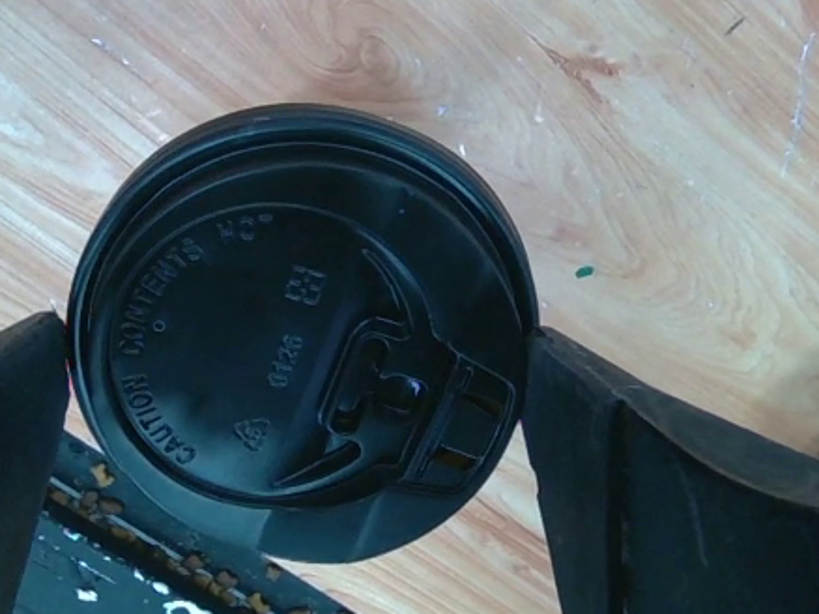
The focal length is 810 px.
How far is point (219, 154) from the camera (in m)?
0.135
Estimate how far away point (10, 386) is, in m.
0.122
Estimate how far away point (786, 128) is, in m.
0.252
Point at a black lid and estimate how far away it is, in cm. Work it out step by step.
Position in the image: (305, 311)
Opposite edges: (80, 260), (520, 397)
Size in pixels = sqrt((520 - 80)**2 + (397 - 260)**2) = 461 px
Real size ~ 8.0 cm
Distance = focal length * real size / size in pixels = 810 * 8.0 / 461 = 14.1 cm
